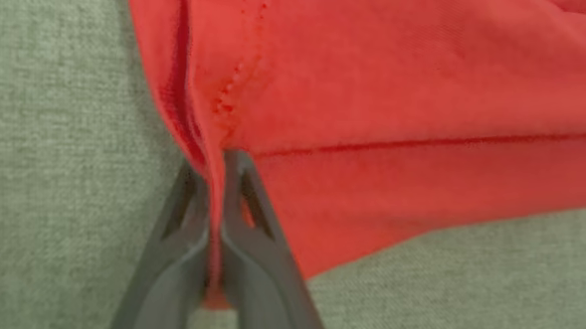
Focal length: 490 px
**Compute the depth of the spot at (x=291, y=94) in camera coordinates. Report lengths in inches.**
4.0 in

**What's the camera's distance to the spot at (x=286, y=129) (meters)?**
0.101 m

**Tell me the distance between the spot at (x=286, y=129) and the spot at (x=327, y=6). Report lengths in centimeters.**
2.9 cm

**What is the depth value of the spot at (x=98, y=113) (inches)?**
3.3 in

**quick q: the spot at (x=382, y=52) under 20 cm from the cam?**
yes

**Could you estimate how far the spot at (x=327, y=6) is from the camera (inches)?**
4.2 in

